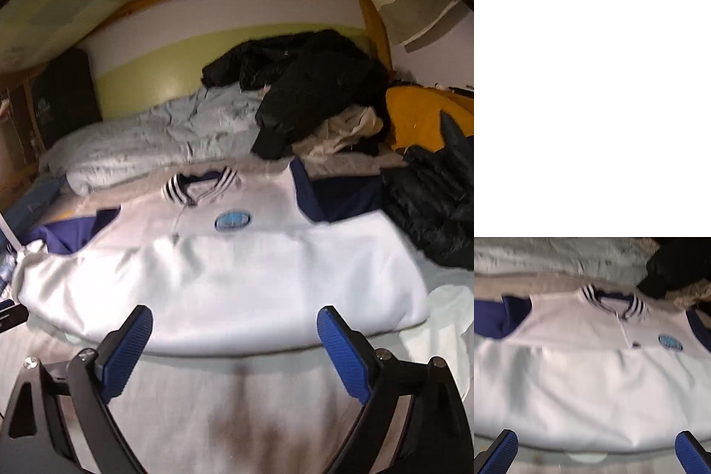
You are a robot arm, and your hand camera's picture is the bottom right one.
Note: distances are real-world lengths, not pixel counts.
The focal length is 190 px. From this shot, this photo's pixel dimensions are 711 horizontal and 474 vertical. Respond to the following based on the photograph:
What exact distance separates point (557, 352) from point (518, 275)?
0.47 metres

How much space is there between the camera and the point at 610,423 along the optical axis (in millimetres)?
193

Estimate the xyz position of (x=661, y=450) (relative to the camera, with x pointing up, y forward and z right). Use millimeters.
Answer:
(-110, 187, 82)

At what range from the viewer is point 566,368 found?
243 millimetres

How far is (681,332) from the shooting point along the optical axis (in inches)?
17.99

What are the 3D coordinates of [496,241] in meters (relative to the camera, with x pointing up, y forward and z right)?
(0.476, 0.573, -0.384)

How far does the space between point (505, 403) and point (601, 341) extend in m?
0.21

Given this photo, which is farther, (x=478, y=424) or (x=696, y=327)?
(x=696, y=327)

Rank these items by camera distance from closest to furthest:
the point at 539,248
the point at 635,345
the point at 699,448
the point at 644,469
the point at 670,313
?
the point at 699,448, the point at 644,469, the point at 635,345, the point at 670,313, the point at 539,248

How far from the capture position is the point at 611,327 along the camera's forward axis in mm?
389

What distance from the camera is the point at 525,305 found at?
395 millimetres

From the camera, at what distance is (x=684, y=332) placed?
0.46 meters

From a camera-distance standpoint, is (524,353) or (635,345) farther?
(635,345)

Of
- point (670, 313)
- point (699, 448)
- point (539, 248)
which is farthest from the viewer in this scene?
point (539, 248)

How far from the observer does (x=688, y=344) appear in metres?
0.41

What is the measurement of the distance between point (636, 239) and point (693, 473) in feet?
3.04

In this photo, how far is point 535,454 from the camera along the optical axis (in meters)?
0.16

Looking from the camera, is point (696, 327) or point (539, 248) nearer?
point (696, 327)

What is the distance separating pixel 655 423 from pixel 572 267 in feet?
2.02

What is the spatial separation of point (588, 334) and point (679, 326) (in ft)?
0.97

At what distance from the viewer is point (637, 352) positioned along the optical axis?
11.28 inches

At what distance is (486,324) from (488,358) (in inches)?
6.59

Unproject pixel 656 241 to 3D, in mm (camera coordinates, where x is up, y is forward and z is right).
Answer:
(532, 697, 284)
